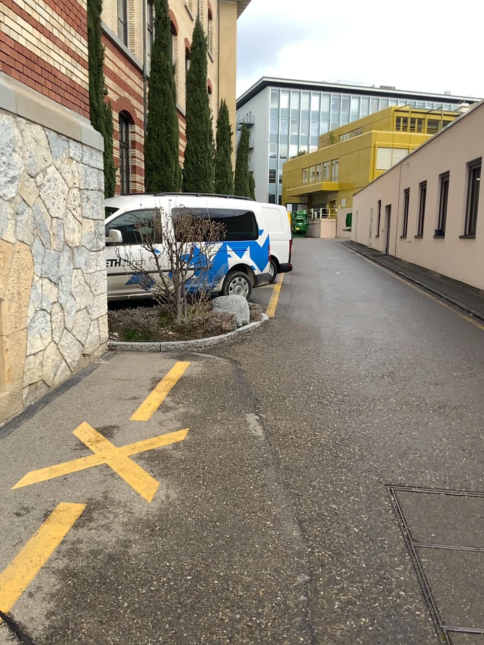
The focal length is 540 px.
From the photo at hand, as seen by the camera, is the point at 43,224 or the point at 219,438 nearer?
the point at 219,438

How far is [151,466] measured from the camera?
10.8ft

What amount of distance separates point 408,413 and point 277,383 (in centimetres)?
122

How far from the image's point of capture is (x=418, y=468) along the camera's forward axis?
11.2 feet

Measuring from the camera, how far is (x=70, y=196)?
193 inches

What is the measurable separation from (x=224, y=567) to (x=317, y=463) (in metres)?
1.21

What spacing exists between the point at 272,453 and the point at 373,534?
3.28ft

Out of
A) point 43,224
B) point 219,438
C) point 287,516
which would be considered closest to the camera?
point 287,516

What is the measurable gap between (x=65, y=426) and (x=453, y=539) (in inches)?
103

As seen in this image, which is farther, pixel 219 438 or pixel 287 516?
pixel 219 438

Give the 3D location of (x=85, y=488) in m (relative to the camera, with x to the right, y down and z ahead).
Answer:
(-0.86, 0.97, 2.98)

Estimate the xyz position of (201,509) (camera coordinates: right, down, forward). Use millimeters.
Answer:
(-208, 1027, 2842)

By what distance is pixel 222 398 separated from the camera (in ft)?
14.9

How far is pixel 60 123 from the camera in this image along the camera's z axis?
4.58 meters

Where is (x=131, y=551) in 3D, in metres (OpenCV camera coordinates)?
(-0.50, 1.08, 2.46)

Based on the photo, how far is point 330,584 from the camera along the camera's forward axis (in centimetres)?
231

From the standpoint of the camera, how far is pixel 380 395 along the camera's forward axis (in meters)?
4.69

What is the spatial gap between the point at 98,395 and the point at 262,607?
2.70 meters

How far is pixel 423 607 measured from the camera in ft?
7.19

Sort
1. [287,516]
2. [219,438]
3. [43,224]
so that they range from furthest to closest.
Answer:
[43,224]
[219,438]
[287,516]

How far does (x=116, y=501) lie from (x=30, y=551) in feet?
1.78

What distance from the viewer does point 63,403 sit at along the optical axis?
4293 mm

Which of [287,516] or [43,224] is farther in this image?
[43,224]
